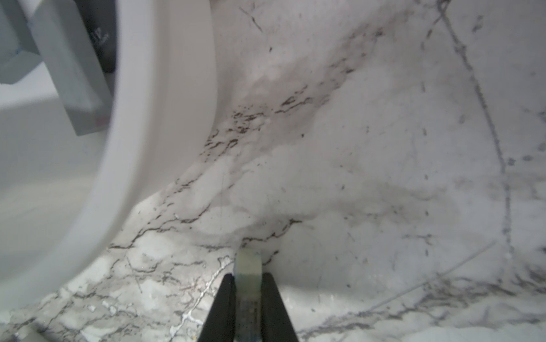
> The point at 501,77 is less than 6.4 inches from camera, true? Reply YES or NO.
YES.
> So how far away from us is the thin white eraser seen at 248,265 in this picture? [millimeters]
91
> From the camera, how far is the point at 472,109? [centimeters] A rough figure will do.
9
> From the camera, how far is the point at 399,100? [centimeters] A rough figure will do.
9
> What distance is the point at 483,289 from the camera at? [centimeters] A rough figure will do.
10
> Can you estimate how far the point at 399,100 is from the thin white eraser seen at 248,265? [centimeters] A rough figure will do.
8
